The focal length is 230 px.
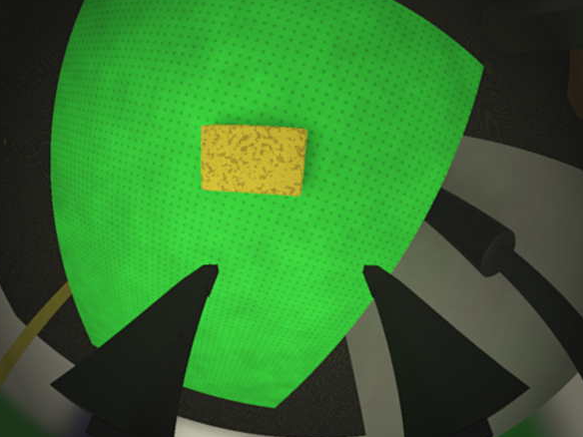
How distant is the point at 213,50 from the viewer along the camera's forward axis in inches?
7.02

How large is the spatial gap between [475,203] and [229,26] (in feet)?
2.020

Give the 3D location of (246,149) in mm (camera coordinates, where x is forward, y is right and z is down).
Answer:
(189, -39, -59)

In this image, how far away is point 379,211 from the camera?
0.251 meters

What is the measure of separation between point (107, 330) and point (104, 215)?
1.071 feet

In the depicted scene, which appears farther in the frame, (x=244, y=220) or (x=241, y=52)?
(x=244, y=220)

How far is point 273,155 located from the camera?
191 millimetres

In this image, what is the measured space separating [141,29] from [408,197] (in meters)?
0.369

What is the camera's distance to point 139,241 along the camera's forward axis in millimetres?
266

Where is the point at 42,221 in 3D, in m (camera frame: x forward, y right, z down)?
(1.073, -2.007, 0.032)

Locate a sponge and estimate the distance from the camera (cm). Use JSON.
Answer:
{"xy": [253, 159], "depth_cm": 19.2}

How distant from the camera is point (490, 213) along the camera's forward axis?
39.6cm

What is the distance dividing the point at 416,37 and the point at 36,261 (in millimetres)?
2966

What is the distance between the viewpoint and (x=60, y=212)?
24.5 centimetres

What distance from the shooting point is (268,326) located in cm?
32.7

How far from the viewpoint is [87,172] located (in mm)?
223

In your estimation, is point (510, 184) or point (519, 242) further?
point (510, 184)

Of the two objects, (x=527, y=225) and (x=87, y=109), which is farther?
(x=527, y=225)
